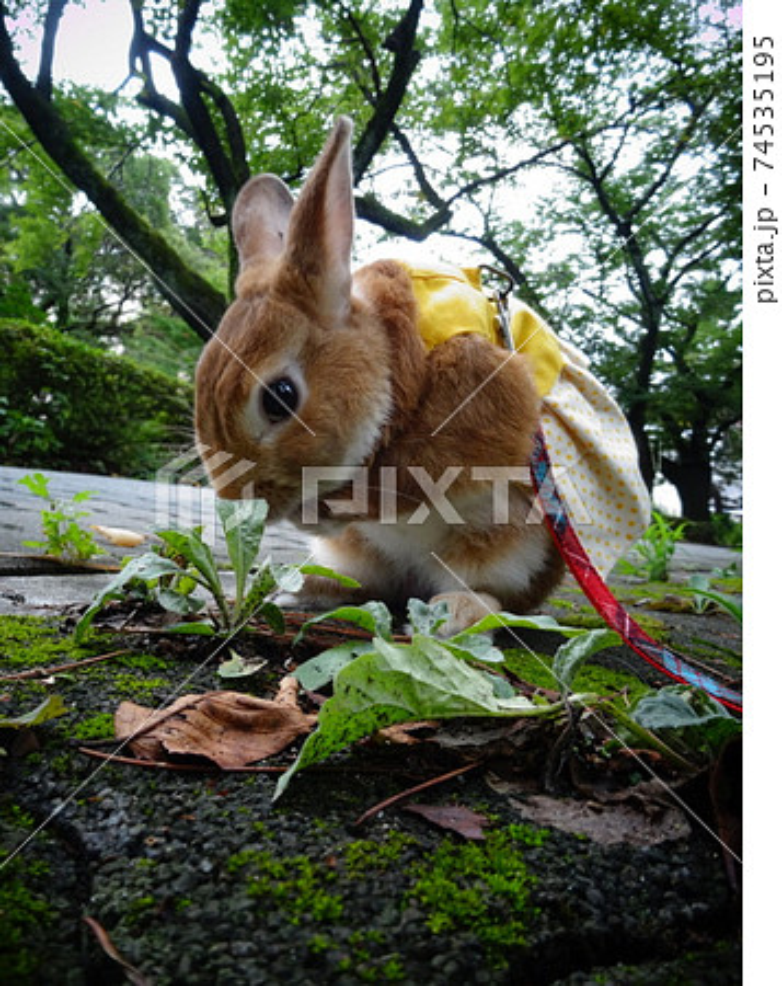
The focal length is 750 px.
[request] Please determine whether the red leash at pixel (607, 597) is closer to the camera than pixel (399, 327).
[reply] yes
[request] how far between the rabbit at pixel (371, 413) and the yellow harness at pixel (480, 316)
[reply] approx. 71mm
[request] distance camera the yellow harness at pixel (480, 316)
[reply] approx. 313mm
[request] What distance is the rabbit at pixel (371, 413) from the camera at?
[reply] approx. 280mm
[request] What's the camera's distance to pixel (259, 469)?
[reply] approx. 273mm
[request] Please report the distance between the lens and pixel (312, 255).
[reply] approx. 283mm
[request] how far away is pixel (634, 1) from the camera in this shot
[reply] approx. 437mm
